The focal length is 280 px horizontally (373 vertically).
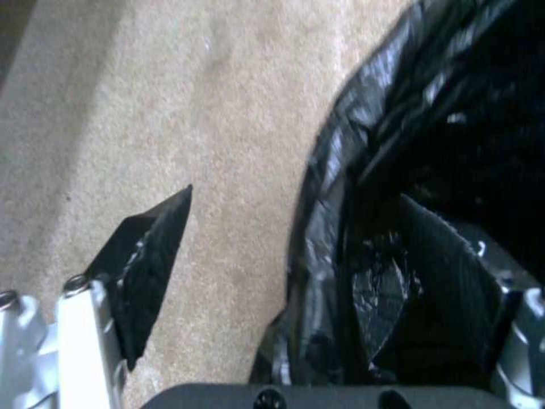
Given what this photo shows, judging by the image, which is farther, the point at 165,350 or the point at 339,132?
the point at 165,350

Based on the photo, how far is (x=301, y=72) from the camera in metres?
0.419

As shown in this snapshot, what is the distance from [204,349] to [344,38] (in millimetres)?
395

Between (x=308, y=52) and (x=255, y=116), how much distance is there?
11.9 centimetres

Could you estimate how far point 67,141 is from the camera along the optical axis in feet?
1.225

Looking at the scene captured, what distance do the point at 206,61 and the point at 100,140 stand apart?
17.2 centimetres

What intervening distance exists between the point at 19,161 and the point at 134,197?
16.0 centimetres

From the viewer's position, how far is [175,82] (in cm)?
40.4

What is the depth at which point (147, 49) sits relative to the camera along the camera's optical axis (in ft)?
1.364

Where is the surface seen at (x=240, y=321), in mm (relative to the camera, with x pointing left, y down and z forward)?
(36, 106, 331)

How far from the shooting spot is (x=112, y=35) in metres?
0.419

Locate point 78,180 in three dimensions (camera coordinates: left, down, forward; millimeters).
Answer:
(253, -23, 361)

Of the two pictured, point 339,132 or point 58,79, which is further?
point 58,79

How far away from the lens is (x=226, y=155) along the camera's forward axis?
38.0 cm

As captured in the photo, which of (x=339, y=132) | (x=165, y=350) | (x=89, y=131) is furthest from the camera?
(x=89, y=131)

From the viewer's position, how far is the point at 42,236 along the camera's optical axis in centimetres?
34.2

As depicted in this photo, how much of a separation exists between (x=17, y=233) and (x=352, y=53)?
0.494 meters

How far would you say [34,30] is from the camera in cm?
41.3

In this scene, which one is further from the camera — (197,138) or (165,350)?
(197,138)

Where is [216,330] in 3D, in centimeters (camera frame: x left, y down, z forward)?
(6.5, 11.3, 32.7)

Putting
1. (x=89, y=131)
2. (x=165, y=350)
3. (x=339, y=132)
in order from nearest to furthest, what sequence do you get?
(x=339, y=132) < (x=165, y=350) < (x=89, y=131)

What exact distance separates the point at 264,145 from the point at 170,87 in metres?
0.153

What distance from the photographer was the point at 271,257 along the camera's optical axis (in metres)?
0.351
